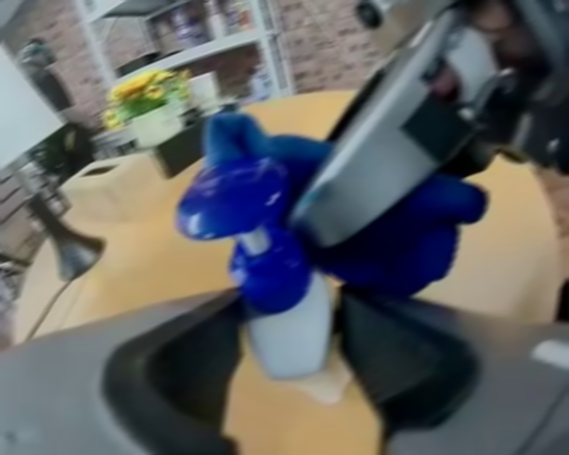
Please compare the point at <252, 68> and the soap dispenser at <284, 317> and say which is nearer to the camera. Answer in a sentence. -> The nearer to the camera, of the point at <252, 68> and the soap dispenser at <284, 317>, is the soap dispenser at <284, 317>.
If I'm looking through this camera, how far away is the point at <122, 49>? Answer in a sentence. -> The point at <122, 49> sits 130.3 centimeters from the camera.
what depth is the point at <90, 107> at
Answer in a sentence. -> From the viewpoint of this photo, the point at <90, 107> is 165.3 centimeters away.
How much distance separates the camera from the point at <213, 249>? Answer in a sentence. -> The camera sees the point at <213, 249> at a depth of 30.3 centimeters.
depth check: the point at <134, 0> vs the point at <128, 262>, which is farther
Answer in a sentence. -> Between the point at <134, 0> and the point at <128, 262>, the one lying at greater depth is the point at <134, 0>.
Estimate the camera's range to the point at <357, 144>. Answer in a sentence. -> The image puts the point at <357, 144> at a depth of 8.8 centimeters.
